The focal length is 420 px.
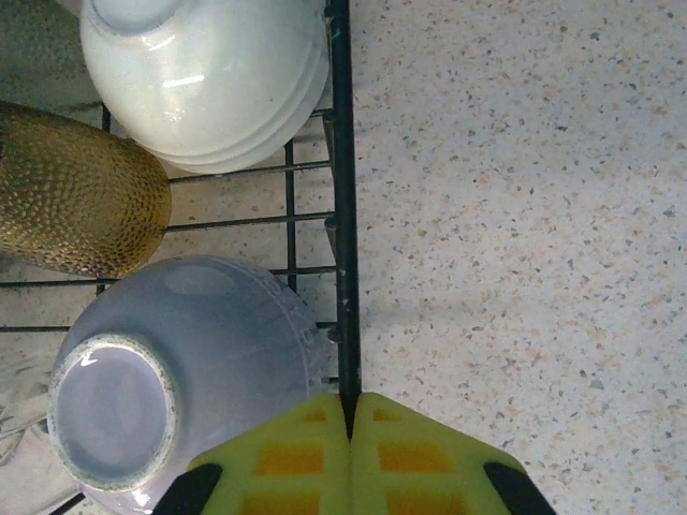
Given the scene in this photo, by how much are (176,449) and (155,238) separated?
0.364ft

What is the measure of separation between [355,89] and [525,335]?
0.150 m

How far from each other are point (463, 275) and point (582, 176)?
70 millimetres

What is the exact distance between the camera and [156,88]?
16.1cm

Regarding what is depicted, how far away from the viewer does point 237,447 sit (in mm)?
68

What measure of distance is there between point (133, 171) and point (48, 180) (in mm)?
37

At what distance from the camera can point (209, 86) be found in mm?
161

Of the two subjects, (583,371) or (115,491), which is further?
(583,371)

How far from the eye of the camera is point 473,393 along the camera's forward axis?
0.194m

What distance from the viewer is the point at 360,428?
7.4cm

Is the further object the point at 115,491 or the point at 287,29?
the point at 287,29

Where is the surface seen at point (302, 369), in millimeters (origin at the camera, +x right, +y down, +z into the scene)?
(-17, 42, 163)

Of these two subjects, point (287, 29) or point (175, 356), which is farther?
point (287, 29)

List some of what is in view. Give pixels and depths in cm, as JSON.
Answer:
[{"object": "lavender bowl", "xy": [173, 374], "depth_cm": 13.4}]

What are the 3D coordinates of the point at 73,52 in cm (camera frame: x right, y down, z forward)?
(-16.8, -13.0, 25.7)

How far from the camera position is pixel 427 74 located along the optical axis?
214 mm

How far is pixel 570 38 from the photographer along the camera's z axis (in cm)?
19.9

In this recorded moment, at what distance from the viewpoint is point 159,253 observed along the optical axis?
9.55 inches
